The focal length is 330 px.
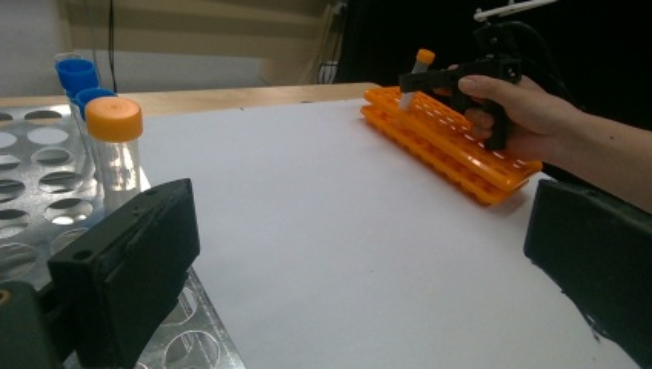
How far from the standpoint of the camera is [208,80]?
2115 mm

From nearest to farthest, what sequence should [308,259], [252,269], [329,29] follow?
[252,269]
[308,259]
[329,29]

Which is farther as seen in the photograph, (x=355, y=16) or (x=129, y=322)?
(x=355, y=16)

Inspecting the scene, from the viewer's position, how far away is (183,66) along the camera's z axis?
2.177 metres

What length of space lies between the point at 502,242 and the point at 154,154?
375 millimetres

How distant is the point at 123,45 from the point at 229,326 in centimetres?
150.9

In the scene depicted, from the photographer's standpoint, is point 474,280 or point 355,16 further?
point 355,16

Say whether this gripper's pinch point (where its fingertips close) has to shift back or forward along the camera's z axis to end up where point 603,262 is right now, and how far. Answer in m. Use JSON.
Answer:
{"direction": "back", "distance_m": 0.042}

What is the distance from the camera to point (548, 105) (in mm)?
369

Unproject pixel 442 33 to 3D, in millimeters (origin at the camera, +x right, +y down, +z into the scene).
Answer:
(431, -561, 1229)

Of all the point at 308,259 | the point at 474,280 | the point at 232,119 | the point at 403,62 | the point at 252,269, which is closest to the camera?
the point at 252,269

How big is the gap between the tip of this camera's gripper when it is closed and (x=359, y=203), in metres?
0.240

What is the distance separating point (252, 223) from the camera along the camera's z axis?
0.288m

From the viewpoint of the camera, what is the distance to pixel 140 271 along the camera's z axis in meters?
0.065

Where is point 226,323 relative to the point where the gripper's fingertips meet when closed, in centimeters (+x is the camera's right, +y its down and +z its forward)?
(-7.2, 8.1, 9.8)

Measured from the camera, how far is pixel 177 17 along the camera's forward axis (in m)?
1.397

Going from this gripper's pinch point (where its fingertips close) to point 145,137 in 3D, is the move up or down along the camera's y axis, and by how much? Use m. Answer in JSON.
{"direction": "up", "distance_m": 0.056}

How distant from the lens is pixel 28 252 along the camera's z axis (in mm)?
138

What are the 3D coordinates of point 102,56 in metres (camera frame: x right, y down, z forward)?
(-0.893, -0.514, 1.323)

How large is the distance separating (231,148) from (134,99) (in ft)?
0.588

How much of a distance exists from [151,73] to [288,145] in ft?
6.483

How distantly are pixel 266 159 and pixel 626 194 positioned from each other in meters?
0.388

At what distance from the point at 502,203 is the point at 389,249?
8.39 inches

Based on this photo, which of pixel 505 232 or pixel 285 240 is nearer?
pixel 285 240

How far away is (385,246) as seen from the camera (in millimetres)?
309

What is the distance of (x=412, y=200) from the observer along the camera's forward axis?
0.384m

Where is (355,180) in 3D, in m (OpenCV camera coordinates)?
(0.035, -0.005, 0.385)
